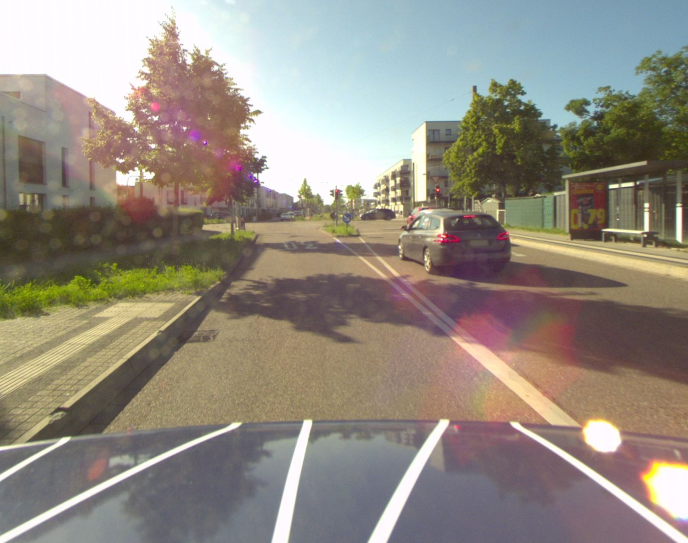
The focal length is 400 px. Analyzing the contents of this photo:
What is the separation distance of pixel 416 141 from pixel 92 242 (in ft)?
222

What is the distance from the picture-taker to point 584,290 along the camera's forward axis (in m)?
8.43

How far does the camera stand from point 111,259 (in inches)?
493

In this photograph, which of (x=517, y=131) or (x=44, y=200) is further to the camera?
(x=517, y=131)

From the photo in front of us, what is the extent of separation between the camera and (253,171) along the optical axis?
71.6ft

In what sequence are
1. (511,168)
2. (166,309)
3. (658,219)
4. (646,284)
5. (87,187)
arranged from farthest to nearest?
1. (511,168)
2. (87,187)
3. (658,219)
4. (646,284)
5. (166,309)

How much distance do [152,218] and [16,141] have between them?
7417 millimetres

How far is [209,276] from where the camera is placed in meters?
9.64

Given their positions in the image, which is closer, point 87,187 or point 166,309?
point 166,309

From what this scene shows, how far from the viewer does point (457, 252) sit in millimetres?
8766

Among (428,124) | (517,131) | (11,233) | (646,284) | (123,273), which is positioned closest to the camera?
(646,284)

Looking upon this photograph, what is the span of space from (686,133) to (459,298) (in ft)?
110

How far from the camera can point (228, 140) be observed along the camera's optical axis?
1064 centimetres

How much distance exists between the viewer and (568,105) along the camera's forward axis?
1303 inches

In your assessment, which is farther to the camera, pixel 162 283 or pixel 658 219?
pixel 658 219

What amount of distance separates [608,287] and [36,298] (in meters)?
10.6

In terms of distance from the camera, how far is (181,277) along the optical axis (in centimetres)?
939

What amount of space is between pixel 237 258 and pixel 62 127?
17.0 metres

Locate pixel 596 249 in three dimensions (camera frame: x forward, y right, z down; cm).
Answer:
(1344, 781, -79)

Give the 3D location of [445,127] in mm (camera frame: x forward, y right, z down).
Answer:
(66827, 16691, -24240)

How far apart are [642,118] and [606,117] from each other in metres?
3.14

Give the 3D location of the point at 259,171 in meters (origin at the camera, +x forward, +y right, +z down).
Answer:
(21.86, -4.89, -5.65)

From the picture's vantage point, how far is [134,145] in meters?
10.1
